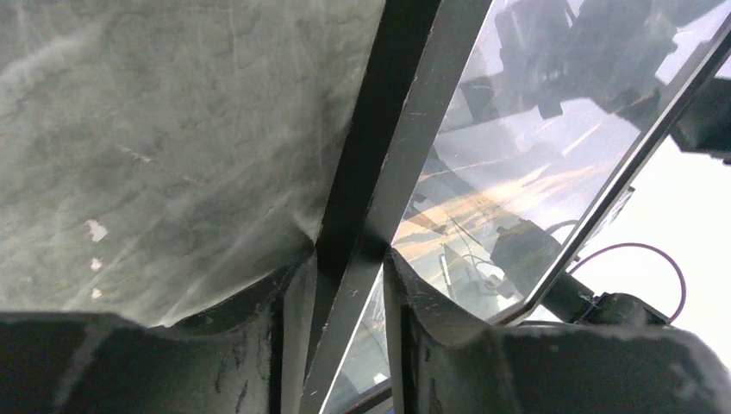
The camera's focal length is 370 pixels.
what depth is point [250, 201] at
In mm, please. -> 116 mm.
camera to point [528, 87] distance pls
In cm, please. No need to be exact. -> 18 cm.
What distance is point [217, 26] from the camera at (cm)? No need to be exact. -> 8 cm.
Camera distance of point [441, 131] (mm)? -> 155 mm.
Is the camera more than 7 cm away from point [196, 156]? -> Yes.
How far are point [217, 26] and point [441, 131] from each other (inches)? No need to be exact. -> 4 in.
